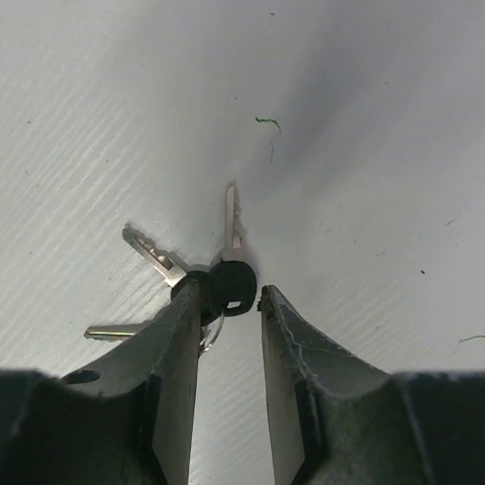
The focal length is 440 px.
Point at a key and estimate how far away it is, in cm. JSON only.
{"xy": [172, 272], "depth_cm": 18.8}
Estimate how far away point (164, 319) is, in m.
0.110
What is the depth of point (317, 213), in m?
0.180
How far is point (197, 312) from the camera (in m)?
0.133
